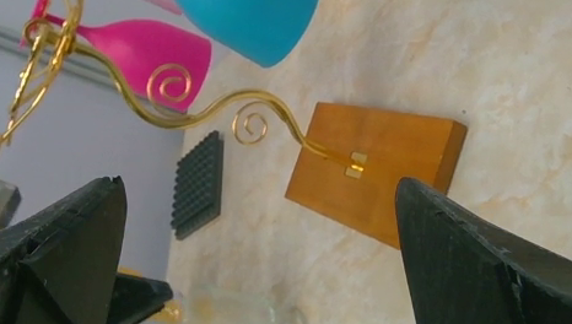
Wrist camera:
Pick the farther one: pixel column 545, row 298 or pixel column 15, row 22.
Pixel column 15, row 22

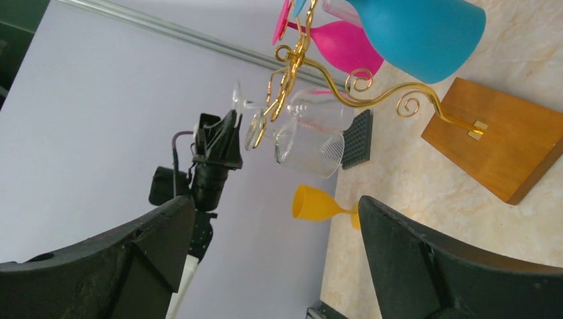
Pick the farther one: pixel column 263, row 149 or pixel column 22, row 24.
Pixel column 22, row 24

